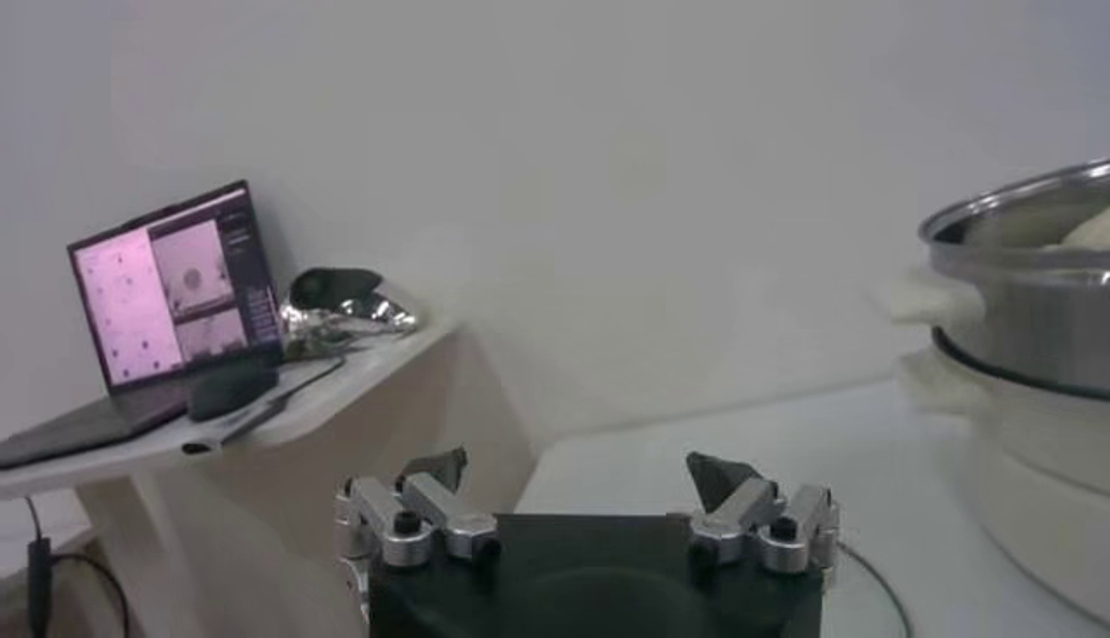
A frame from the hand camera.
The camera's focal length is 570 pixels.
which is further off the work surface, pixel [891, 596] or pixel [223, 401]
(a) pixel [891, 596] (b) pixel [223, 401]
(b) pixel [223, 401]
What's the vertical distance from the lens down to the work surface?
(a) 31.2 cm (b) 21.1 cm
(a) 31.2 cm
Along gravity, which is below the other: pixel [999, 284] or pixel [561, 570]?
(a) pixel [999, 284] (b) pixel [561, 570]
(a) pixel [999, 284]
